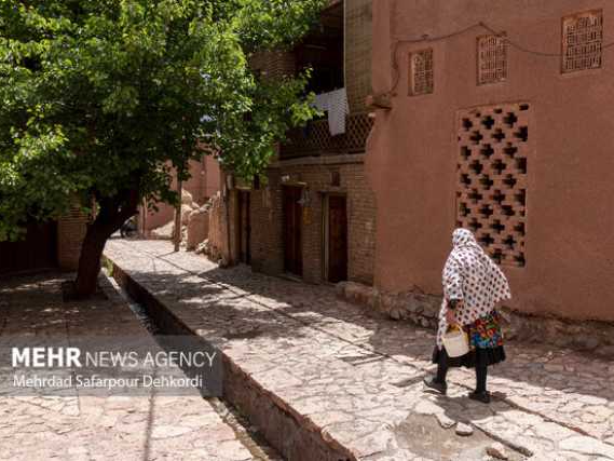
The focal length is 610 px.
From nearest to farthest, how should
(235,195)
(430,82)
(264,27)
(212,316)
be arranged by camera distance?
(430,82) < (212,316) < (264,27) < (235,195)

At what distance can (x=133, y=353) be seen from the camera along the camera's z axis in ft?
27.1

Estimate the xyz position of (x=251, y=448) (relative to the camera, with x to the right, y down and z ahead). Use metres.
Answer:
(-0.57, 2.25, 6.33)

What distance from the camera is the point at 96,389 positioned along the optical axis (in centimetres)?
704

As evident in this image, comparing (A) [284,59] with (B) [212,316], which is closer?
(B) [212,316]

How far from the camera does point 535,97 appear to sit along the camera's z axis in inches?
289

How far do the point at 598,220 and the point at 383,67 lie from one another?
398cm

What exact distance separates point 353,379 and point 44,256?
11.7 m

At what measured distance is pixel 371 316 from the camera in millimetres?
9769

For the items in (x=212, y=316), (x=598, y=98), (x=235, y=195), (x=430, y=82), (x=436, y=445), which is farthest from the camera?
(x=235, y=195)

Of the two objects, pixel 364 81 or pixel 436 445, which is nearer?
pixel 436 445

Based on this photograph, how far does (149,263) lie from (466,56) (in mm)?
13335

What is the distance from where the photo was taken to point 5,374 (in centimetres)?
731

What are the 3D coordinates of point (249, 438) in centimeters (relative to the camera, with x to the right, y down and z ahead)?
(-61, 224, 659)

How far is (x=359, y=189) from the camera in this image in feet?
39.8

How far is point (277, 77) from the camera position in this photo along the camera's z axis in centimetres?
1511

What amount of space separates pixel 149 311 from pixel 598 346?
9.19m

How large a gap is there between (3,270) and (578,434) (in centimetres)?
1376

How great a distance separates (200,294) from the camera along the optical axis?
42.0ft

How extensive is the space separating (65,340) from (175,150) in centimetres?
370

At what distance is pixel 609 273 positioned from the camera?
263 inches

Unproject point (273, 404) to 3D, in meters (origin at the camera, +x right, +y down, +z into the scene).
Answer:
(-0.34, 1.77, 6.23)

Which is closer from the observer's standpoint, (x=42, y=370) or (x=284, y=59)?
(x=42, y=370)
